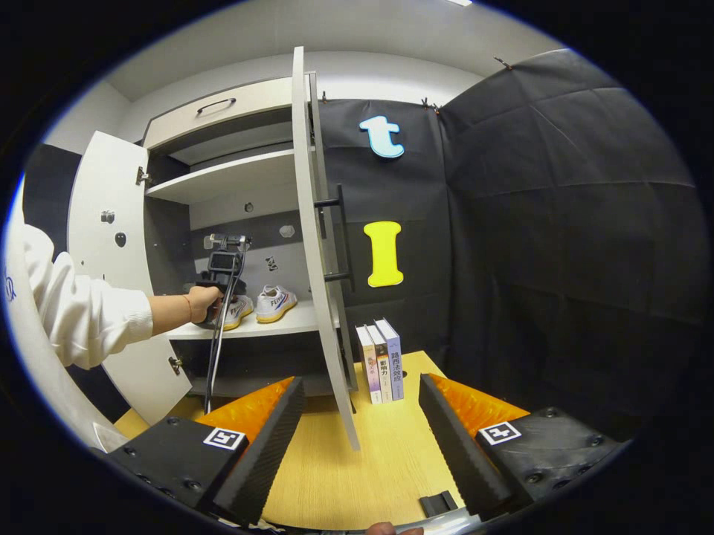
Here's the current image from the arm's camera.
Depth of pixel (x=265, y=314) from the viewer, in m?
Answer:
Estimated at 0.524 metres.
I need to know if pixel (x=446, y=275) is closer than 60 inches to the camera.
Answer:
Yes.
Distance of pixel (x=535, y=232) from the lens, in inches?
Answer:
Roughly 23.2 inches.
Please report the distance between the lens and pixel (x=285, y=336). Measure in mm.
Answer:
I'd say 767 millimetres.
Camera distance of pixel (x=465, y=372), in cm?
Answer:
97.1 centimetres.
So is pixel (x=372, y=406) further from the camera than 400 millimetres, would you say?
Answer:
Yes.
